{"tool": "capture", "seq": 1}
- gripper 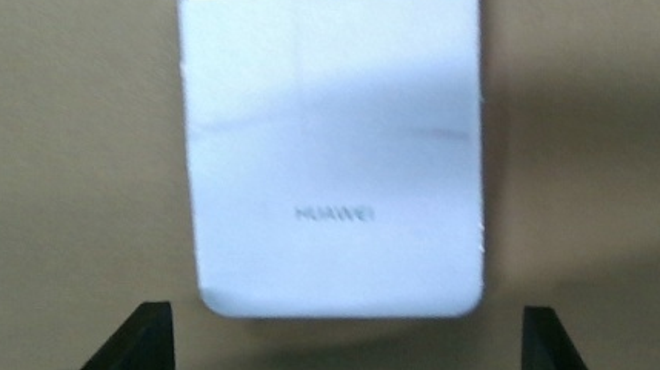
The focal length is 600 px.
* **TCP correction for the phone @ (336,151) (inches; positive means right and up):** (-0.1, 2.0)
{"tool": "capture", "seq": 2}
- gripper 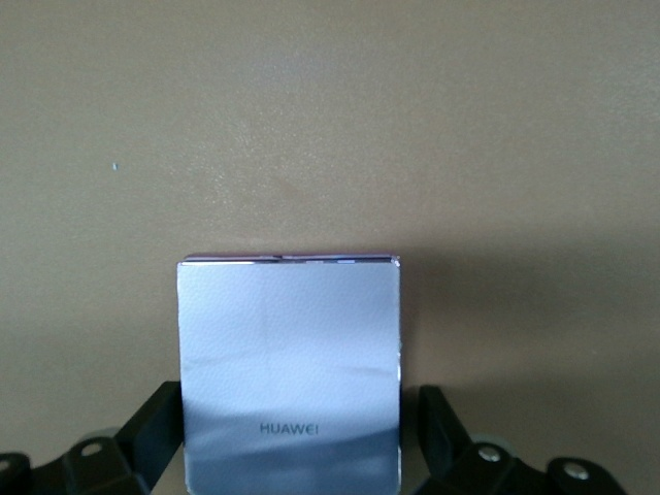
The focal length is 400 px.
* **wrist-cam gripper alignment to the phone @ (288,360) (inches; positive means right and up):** (-0.2, 1.1)
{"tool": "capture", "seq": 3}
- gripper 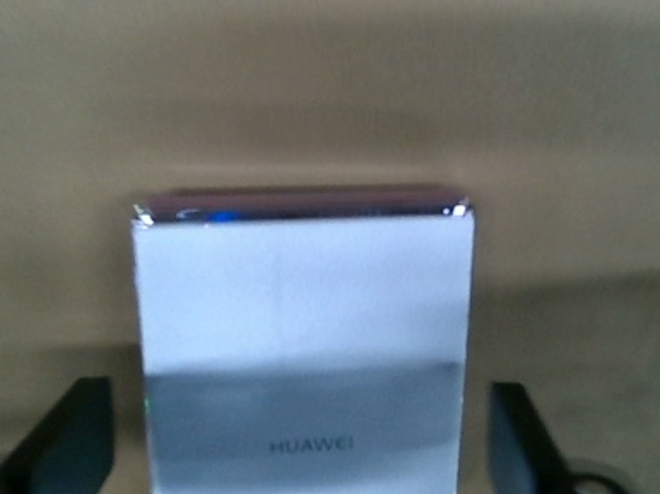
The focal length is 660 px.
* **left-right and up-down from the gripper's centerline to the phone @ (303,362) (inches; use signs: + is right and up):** (0.0, 0.6)
